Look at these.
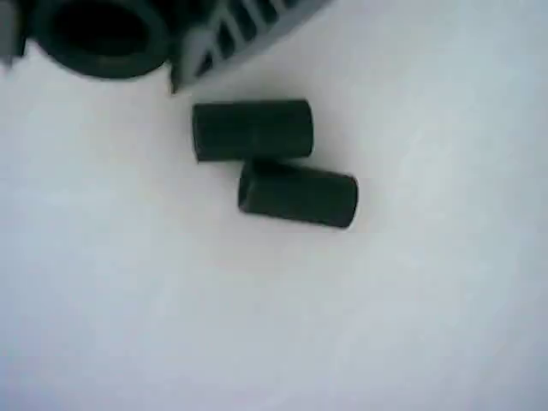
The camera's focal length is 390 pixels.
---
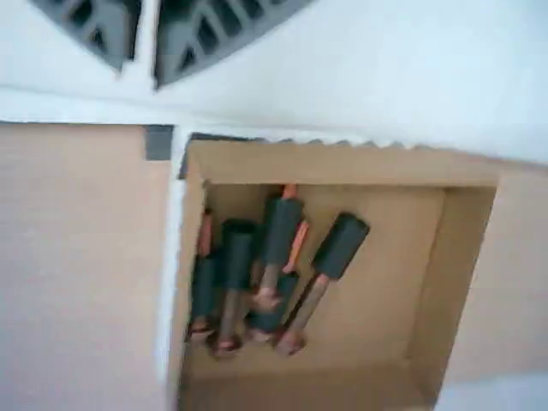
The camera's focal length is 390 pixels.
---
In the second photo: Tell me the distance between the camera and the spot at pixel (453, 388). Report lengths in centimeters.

The z-distance from the camera to the spot at pixel (453, 388) is 31.2 cm.

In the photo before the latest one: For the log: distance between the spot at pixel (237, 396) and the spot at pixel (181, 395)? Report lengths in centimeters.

As the crow flies, the spot at pixel (237, 396) to the spot at pixel (181, 395) is 3.3 cm.

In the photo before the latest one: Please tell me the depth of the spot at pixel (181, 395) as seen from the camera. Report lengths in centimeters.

The spot at pixel (181, 395) lies at roughly 22.6 cm from the camera.

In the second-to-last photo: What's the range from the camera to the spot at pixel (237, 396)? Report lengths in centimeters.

Measured from the camera, the spot at pixel (237, 396) is 22.5 cm away.

